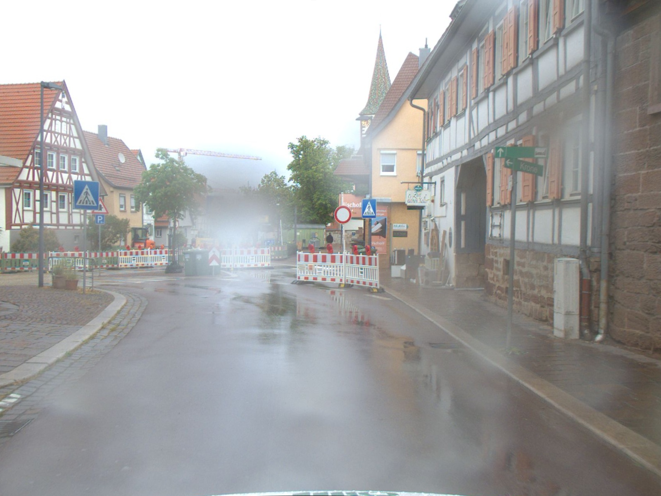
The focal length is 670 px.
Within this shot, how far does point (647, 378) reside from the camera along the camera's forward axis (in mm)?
7443

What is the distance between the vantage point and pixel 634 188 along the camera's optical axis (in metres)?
9.57

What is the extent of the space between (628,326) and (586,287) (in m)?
0.98

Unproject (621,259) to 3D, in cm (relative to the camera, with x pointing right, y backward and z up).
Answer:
(427, -992, -16)

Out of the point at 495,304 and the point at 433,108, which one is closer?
the point at 495,304

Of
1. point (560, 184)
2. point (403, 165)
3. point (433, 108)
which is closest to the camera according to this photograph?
point (560, 184)

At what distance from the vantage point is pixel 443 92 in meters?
22.5

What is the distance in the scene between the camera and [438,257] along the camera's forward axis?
2121cm

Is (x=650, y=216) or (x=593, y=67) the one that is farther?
(x=593, y=67)

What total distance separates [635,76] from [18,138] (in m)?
42.6

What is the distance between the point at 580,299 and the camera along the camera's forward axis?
9996 millimetres

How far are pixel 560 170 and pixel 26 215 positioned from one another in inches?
1566

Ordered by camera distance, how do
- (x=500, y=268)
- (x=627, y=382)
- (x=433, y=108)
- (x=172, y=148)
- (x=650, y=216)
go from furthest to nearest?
(x=172, y=148) > (x=433, y=108) > (x=500, y=268) > (x=650, y=216) > (x=627, y=382)

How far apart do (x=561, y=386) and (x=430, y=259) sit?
14.4 meters

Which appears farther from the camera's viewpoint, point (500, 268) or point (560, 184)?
point (500, 268)

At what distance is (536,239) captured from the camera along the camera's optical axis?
1290 cm

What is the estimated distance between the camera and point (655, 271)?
903 centimetres

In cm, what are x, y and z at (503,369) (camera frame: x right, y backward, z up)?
(210, -818, -140)

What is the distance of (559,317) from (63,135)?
4278cm

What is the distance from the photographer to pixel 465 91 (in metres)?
19.3

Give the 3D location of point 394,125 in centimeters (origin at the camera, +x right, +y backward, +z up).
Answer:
(329, -3425, 597)

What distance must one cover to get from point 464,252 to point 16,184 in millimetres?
32867

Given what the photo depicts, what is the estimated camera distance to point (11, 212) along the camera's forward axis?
4193 centimetres
